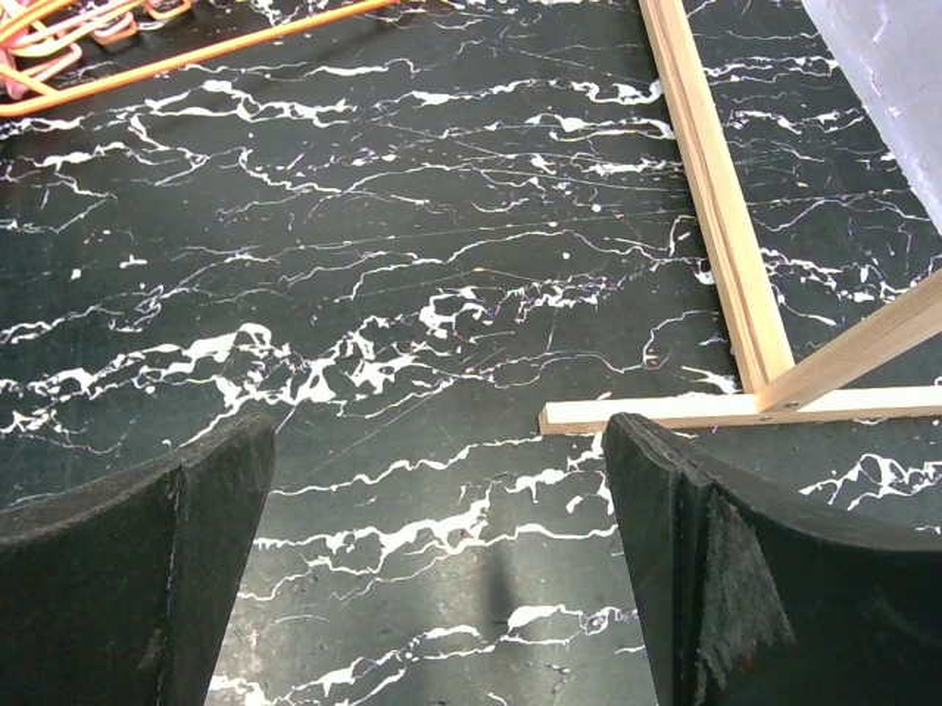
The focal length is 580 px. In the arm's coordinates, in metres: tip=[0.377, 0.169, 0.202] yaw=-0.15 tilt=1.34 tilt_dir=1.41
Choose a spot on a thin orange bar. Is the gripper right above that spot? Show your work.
Thin orange bar: at (27, 106)
Where the gripper would land: (426, 538)
Error right in the picture ~ -0.269 m
Error up in the picture ~ 0.265 m
Picture right, in the arm's axes = (cos(yaw), sin(yaw)) = (cos(-0.15), sin(-0.15)) = (0.989, -0.149)
Picture up, in the arm's axes = (-sin(yaw), cos(yaw)) = (0.149, 0.989)
Move = error right * picture right + error up * picture up = -0.269 * (0.989, -0.149) + 0.265 * (0.149, 0.989) = (-0.227, 0.302) m
Target = tip + move = (0.377, 0.169) + (-0.227, 0.302) = (0.150, 0.471) m
Length of the move = sqrt((-0.227)**2 + 0.302**2) = 0.378 m
Lined up (within 0.02 m)? 0.378 >= 0.02, so no
